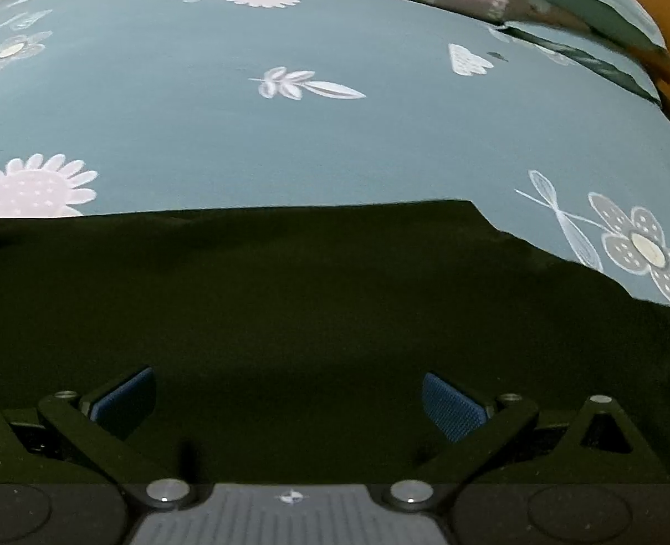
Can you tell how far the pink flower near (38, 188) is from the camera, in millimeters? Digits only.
275

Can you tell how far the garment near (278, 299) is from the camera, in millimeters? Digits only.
225

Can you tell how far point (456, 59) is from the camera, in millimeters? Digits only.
539

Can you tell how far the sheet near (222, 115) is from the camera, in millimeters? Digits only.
363

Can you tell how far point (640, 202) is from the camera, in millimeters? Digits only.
391

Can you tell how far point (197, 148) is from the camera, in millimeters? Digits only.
326

